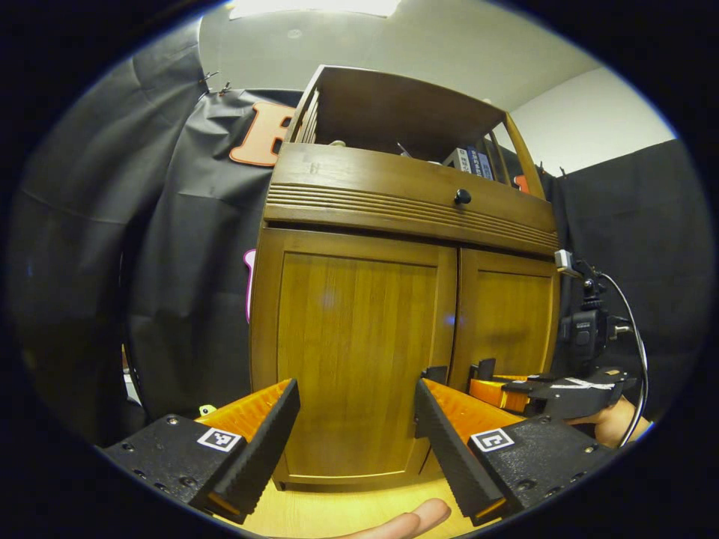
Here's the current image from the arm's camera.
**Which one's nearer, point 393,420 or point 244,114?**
point 393,420

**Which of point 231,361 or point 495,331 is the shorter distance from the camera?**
point 495,331

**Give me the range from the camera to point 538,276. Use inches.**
around 13.5 inches

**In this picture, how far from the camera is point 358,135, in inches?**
around 28.5 inches

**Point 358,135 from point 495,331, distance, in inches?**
around 31.3 inches

